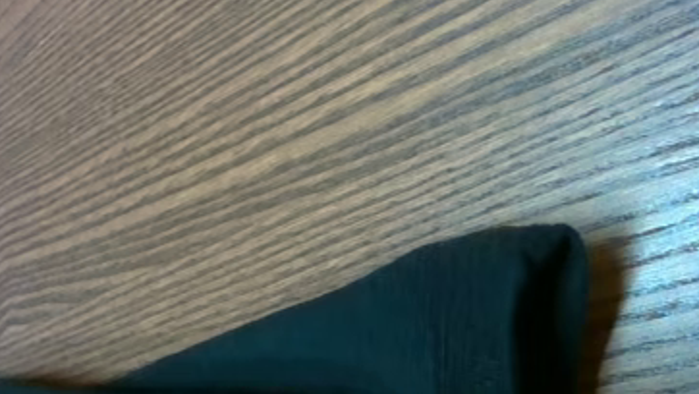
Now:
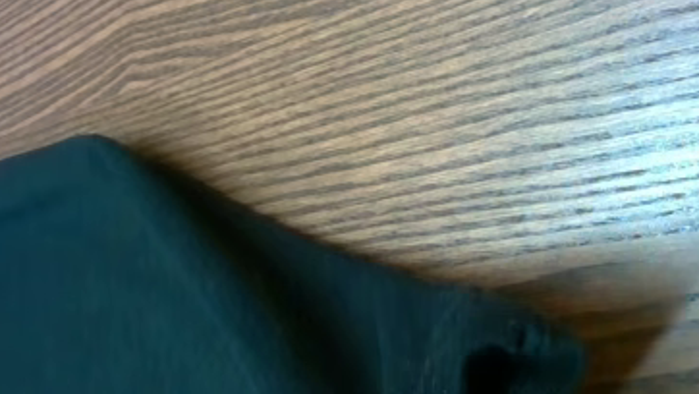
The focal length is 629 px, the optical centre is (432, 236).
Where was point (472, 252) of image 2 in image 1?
out of view
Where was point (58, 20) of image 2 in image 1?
out of view
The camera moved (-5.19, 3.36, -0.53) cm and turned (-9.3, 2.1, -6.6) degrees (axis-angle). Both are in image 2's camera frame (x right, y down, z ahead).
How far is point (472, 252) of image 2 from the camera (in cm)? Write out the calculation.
In image 1: out of view, so can't triangulate
Depth by eye ≈ 16.2 cm
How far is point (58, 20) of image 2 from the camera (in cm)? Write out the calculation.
In image 1: out of view, so can't triangulate
Depth by eye ≈ 24.0 cm
